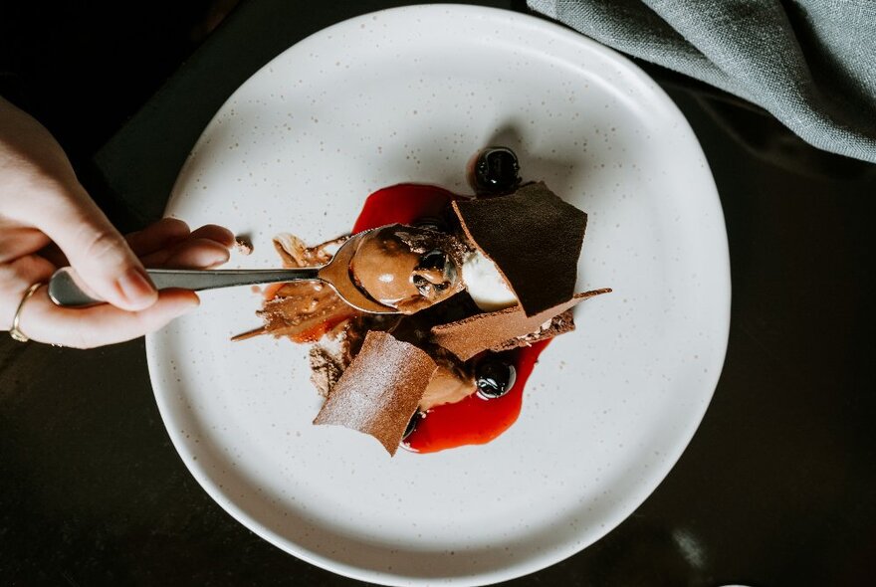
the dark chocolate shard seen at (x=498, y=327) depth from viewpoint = 35.5 centimetres
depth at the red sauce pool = 39.1 centimetres
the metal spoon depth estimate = 31.5 centimetres
